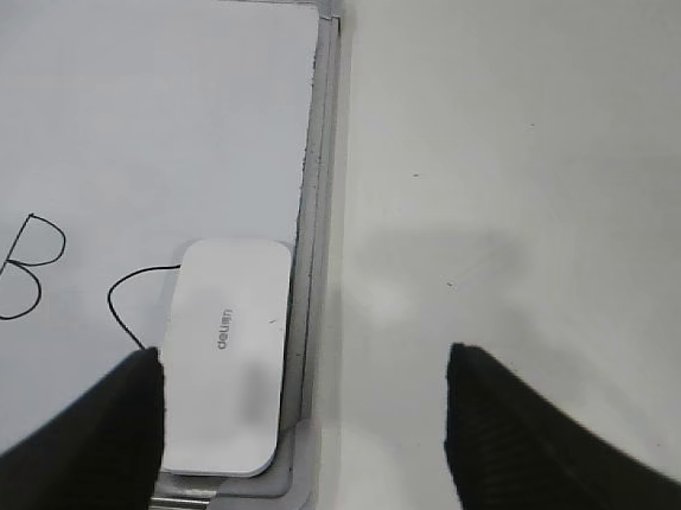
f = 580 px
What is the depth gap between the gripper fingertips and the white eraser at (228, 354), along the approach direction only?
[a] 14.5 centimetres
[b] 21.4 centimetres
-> [a]
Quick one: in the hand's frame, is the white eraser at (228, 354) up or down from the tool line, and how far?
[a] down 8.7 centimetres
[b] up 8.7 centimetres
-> [a]
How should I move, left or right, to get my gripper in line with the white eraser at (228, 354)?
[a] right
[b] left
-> [b]
